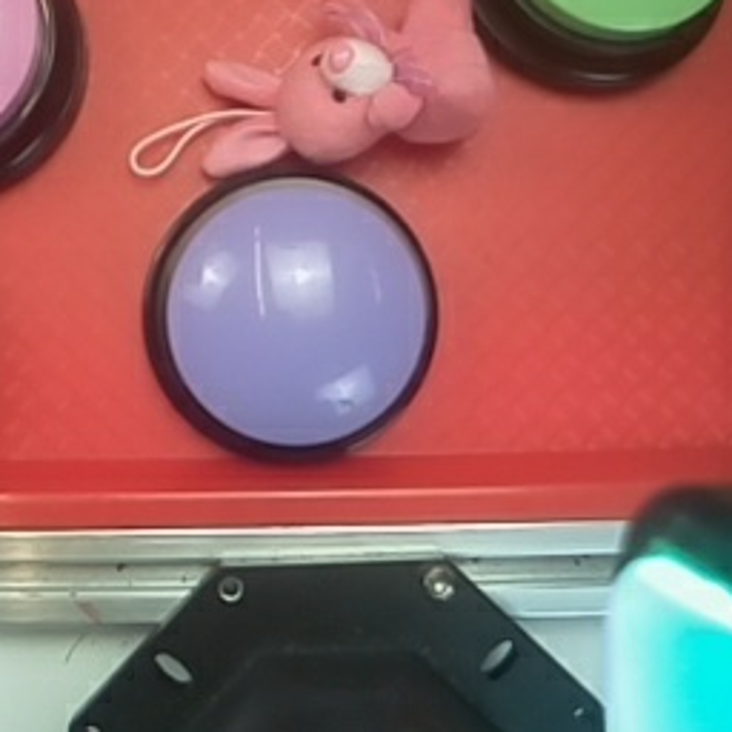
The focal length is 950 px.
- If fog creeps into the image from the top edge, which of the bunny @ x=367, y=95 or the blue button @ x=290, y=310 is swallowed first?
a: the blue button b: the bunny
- b: the bunny
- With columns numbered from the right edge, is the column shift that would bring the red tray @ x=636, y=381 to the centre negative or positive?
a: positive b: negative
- a: positive
